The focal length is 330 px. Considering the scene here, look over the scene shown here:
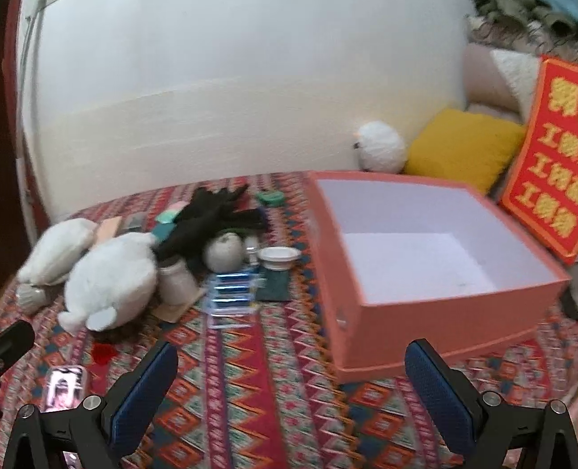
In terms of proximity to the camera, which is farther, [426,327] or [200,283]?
[200,283]

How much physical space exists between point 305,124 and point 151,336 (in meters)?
0.757

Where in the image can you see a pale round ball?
(227, 251)

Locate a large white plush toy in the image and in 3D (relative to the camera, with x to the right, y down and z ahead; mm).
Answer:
(113, 280), at (-219, 52, 297)

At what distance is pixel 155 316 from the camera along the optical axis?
349mm

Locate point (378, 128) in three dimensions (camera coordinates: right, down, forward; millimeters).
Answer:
(286, -351, 835)

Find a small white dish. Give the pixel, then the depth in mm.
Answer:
[279,256], 431 mm

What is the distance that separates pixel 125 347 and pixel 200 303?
12.5 centimetres

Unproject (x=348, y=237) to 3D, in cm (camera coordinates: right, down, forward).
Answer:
(11.2, 0.5, 52.5)

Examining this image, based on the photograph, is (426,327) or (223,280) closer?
(426,327)

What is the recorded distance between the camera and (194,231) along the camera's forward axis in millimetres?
413

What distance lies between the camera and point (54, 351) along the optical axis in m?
0.274

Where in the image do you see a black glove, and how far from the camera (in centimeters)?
[209,220], 43.8 centimeters

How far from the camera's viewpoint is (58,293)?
1.241 ft

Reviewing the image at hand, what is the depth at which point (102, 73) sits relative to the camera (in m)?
0.635

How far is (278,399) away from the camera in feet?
0.832

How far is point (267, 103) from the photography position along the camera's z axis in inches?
31.55

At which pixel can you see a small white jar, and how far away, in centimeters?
[175,280], 36.7 centimeters

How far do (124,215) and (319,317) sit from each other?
55.9cm

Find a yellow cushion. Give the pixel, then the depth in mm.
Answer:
[464,146], 709 mm

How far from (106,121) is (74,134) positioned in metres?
0.133

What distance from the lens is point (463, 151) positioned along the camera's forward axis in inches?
27.76

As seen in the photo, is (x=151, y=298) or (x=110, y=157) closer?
(x=151, y=298)
